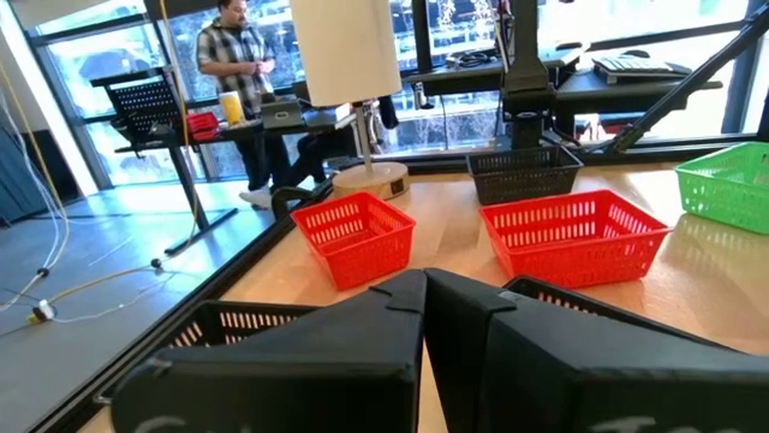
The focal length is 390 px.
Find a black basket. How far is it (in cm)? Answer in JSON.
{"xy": [530, 173], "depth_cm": 58.2}
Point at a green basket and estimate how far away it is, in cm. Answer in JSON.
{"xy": [719, 199], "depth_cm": 45.8}
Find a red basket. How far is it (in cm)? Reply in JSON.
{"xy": [556, 250], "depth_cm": 36.0}
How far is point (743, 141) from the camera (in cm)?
65.7
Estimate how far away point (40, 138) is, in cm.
434.8
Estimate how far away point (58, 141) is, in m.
4.472
